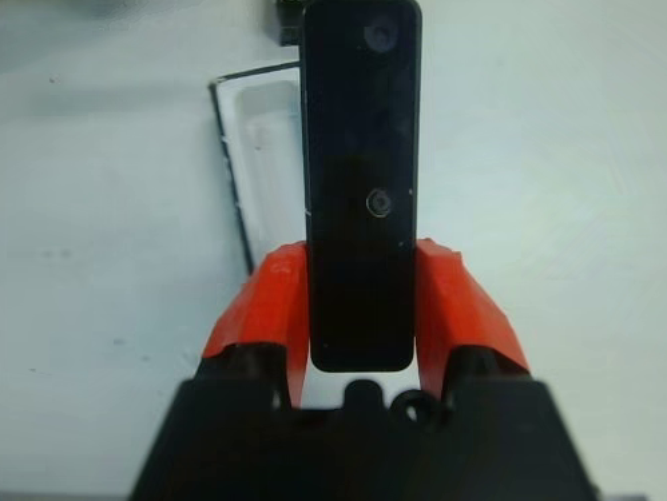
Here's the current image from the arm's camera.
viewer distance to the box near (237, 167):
0.172 m
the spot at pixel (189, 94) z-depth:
0.209 m
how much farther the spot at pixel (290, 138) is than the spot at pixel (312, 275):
0.078 m
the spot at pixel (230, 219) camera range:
0.186 m
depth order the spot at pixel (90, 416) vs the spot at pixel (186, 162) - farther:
the spot at pixel (186, 162)
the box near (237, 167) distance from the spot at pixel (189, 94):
0.064 m
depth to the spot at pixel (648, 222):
0.180 m
